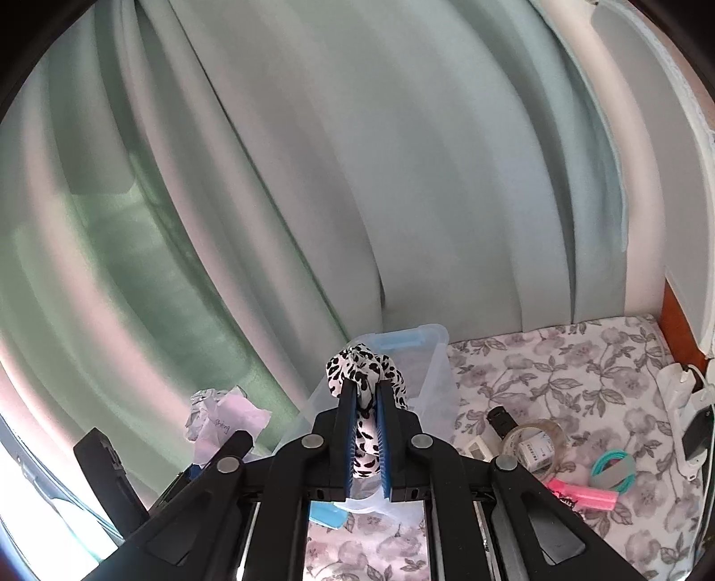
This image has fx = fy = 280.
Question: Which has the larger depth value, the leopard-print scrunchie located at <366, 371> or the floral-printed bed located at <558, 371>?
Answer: The floral-printed bed.

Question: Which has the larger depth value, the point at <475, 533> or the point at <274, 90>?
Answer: The point at <274, 90>.

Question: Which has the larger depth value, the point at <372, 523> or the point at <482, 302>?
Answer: The point at <482, 302>.

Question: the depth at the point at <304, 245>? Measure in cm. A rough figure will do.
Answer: 50 centimeters.

